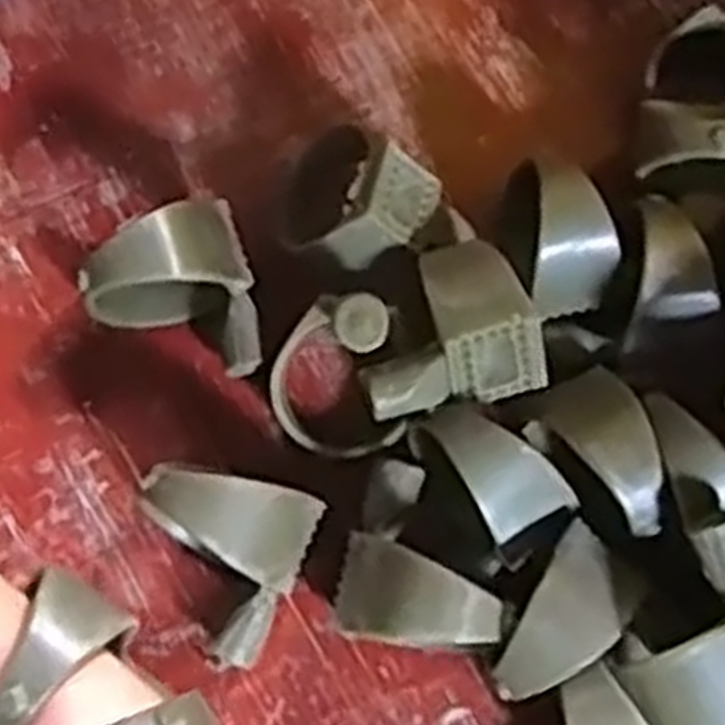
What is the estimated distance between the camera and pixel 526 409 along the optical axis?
192mm

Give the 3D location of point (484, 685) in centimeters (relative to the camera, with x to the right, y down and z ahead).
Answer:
(2.0, 5.2, 20.0)

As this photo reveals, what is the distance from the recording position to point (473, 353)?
185 mm

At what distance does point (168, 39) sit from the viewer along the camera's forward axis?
21.6 centimetres

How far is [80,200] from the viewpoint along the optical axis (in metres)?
0.210

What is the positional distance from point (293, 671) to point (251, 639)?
13 mm

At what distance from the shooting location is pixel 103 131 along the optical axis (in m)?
0.212

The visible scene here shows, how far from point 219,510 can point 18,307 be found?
2.25 inches

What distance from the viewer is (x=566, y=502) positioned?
190 mm

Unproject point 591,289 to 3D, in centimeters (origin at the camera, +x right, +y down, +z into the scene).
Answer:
(3.8, -1.2, 19.7)

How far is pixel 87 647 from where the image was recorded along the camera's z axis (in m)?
0.141

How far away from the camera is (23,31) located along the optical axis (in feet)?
0.702

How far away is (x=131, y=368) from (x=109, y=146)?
4.1 centimetres

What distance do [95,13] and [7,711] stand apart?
0.132 meters

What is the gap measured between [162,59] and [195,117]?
13 mm

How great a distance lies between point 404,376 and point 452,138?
0.182 feet

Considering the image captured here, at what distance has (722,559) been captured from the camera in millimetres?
175

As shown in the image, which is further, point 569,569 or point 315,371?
point 315,371

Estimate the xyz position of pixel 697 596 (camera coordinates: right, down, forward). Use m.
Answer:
(0.049, 0.034, 0.181)
